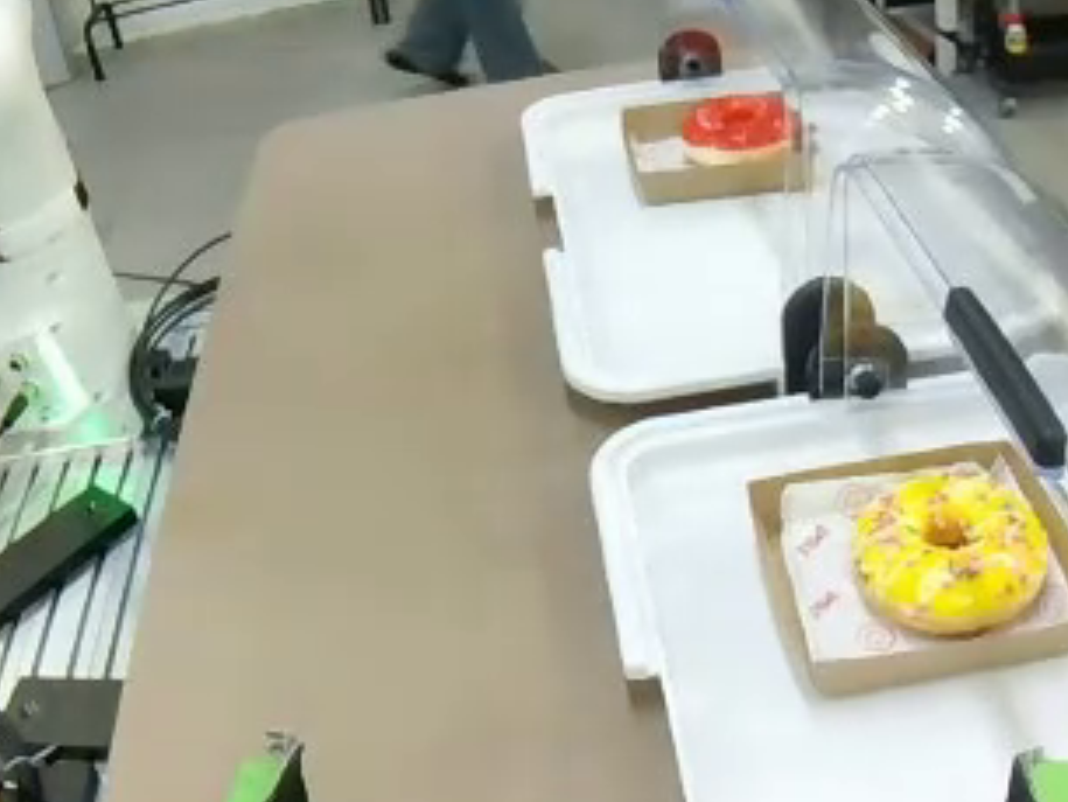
- With sorted(objs, key=lambda o: -o.x), would the cardboard box @ (x=1024, y=642) appear after or before a detection at the image's centre column?
- Before.
- Would tapping the cardboard box @ (x=1024, y=642) from the right move it closer to the middle of the image?
- Yes.
